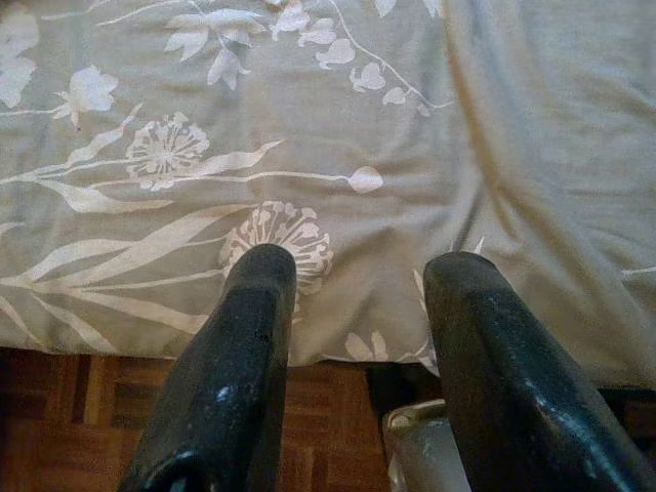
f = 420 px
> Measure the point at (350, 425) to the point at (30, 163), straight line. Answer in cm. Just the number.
58.9
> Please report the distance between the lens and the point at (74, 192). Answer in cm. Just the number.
29.2
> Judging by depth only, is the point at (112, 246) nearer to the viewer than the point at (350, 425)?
Yes
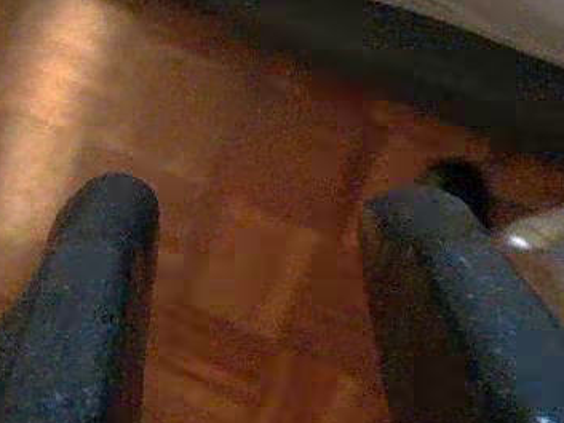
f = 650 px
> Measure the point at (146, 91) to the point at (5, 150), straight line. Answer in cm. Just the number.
18.4
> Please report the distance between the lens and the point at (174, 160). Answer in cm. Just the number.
70.2
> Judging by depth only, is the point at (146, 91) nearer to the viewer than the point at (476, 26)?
No
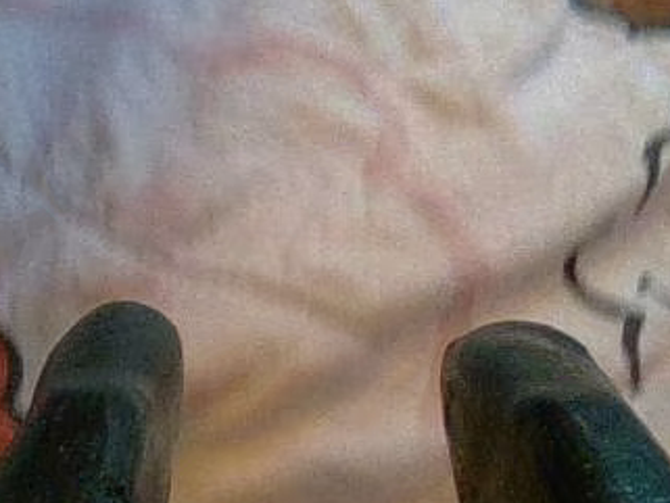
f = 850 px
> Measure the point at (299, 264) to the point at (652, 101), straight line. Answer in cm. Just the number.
11.4
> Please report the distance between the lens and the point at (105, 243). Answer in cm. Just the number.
21.4
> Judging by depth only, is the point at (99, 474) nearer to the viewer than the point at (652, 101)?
Yes
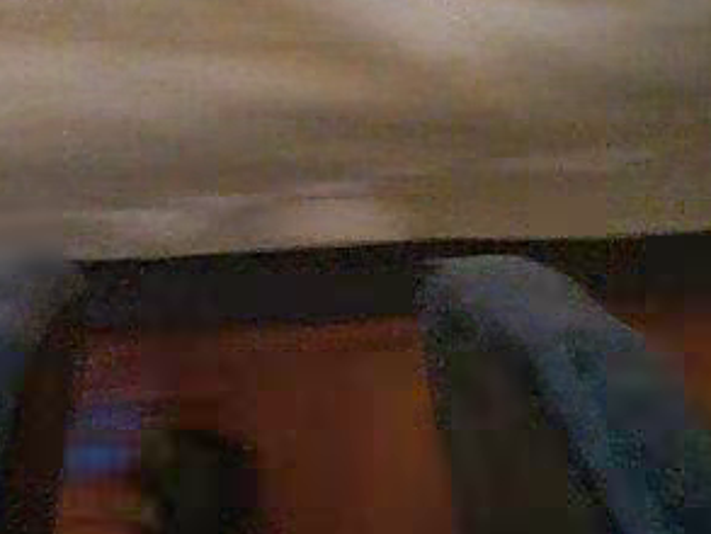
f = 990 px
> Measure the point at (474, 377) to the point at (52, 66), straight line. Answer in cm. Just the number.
21.5
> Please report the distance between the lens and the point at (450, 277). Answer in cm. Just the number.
10.0
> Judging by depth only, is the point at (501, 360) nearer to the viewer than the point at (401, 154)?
Yes
